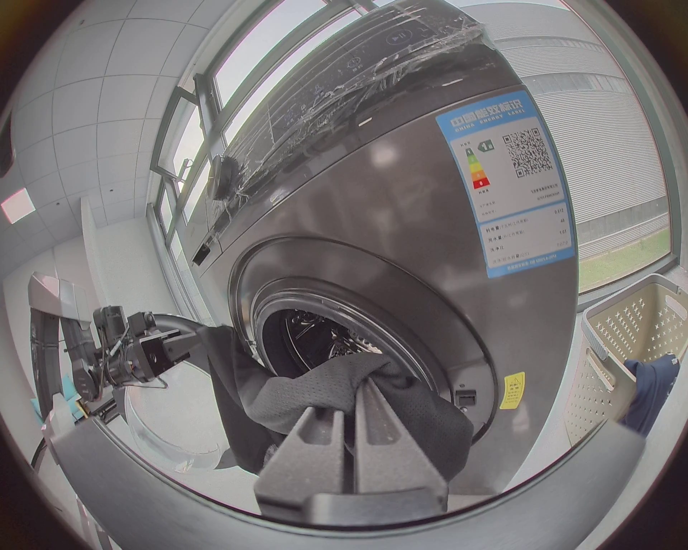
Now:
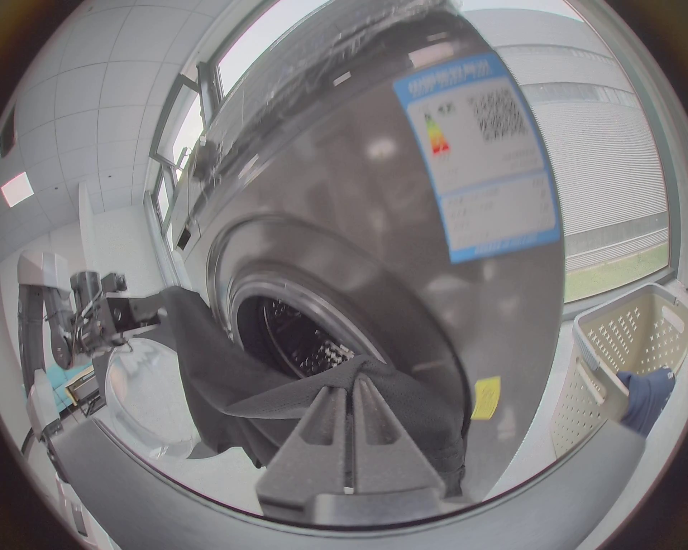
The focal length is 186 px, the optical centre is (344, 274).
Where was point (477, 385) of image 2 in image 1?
[505, 379]
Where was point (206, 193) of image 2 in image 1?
[230, 212]
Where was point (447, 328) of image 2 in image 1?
[481, 334]
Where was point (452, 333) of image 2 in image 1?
[485, 337]
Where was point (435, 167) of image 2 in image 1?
[476, 199]
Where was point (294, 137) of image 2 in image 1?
[334, 160]
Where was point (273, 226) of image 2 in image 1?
[304, 244]
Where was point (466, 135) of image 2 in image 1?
[502, 170]
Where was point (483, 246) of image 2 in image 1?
[513, 265]
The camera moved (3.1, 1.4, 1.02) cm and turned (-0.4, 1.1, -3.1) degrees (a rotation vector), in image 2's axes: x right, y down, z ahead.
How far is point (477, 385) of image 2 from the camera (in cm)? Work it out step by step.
In image 1: (505, 379)
Lens distortion: too large to triangulate
Estimated depth: about 10.7 cm
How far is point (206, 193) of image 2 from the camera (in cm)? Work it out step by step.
In image 1: (230, 212)
Lens distortion: too large to triangulate
Estimated depth: about 19.0 cm
